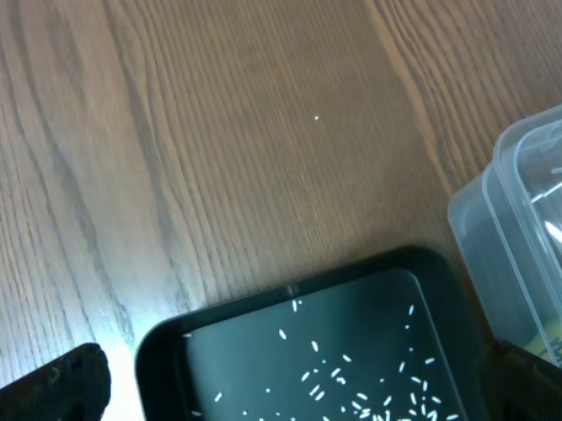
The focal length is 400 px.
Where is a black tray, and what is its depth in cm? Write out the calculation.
Location: (218, 351)
Edges: (140, 345), (483, 344)
Size in pixels = √((483 − 140)² + (345 − 344)²) = 343 px
True size ≈ 20.4 cm
Depth = focal length × true size ÷ size in pixels = 400 × 20.4 ÷ 343 = 23.8 cm
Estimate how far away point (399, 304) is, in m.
0.262
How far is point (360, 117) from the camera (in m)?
0.288
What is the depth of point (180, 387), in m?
0.253
